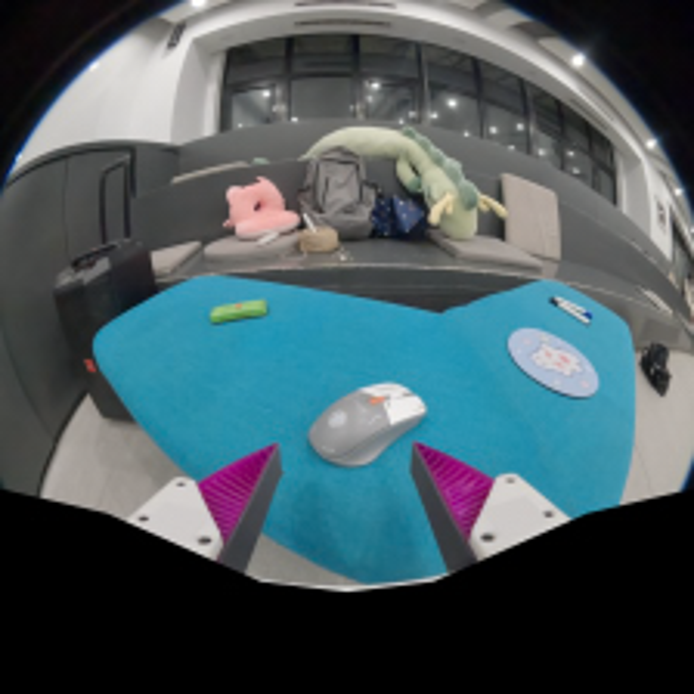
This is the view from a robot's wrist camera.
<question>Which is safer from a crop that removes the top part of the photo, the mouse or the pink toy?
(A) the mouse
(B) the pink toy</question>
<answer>(A)</answer>
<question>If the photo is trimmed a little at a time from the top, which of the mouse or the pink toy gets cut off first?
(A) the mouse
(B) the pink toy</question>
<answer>(B)</answer>
